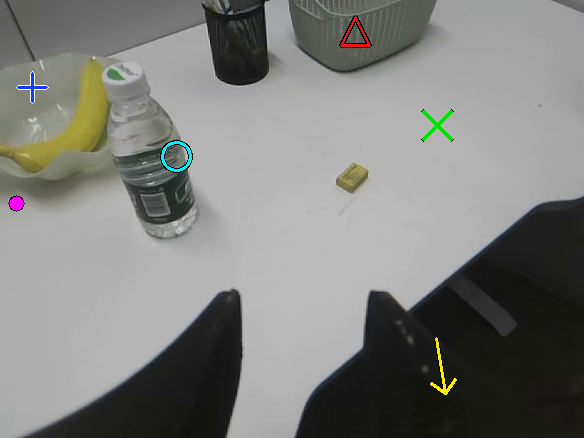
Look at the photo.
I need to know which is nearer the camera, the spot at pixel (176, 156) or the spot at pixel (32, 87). the spot at pixel (176, 156)
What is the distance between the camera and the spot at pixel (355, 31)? 58.3 cm
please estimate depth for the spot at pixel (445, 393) 7.2 cm
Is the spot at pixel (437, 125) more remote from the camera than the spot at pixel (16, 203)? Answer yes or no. yes
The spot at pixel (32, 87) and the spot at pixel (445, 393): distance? 62.6 cm
